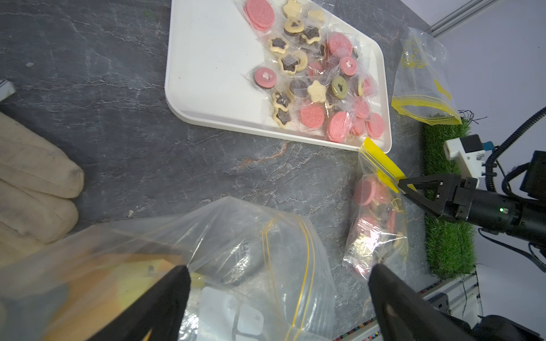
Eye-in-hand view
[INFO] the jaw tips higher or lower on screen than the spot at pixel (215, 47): lower
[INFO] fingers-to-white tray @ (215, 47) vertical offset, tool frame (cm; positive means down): -10.6
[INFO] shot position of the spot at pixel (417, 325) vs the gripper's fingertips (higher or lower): lower
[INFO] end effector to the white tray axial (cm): 21.8
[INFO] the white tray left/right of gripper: left
